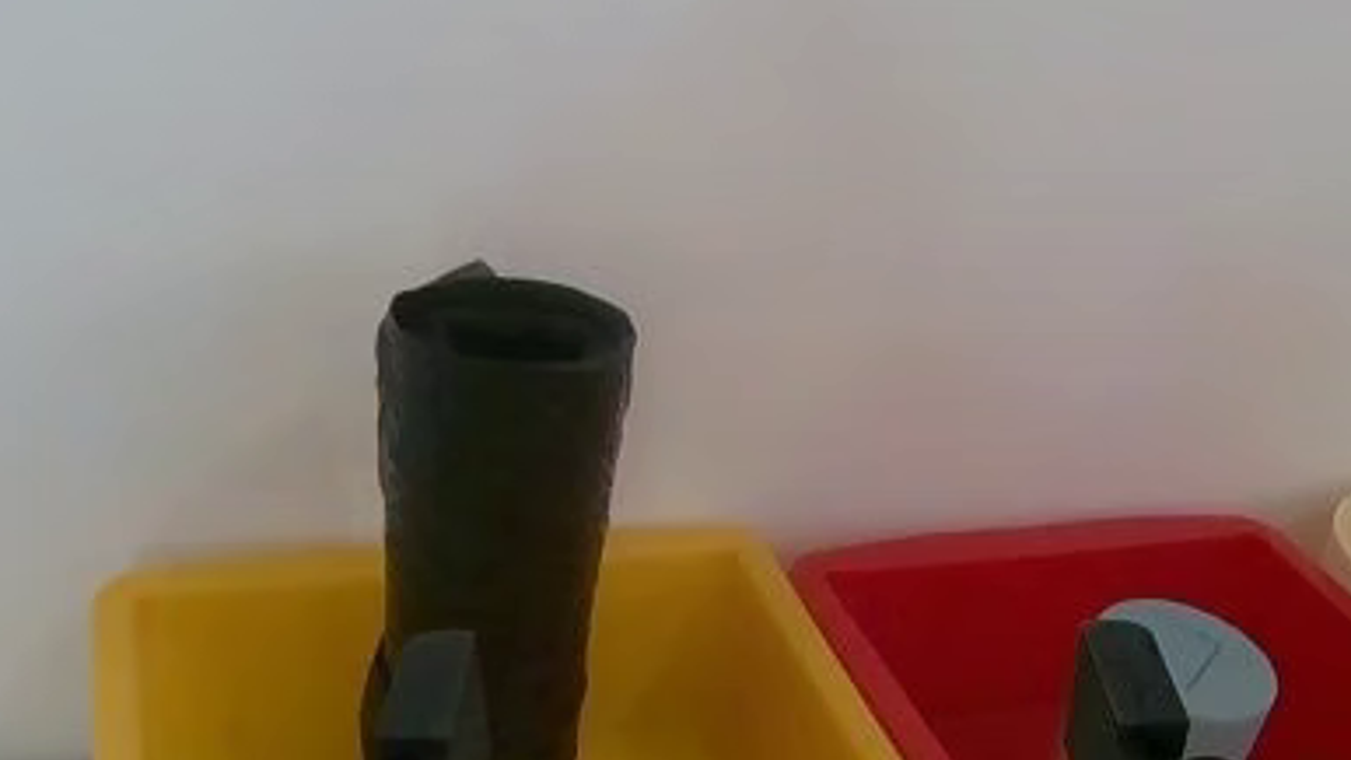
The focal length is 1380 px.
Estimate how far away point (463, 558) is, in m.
0.296
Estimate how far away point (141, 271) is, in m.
0.335
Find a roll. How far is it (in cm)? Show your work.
Pixel: (502, 597)
Opposite edges: (388, 590), (589, 619)
Size in pixels = √((589 - 388)² + (619 - 590)²) = 203 px
Actual size ≈ 4.6 cm
Depth = focal length · actual size / size in pixels = 1380 · 4.6 / 203 = 31.3 cm
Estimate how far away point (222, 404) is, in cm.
36.1
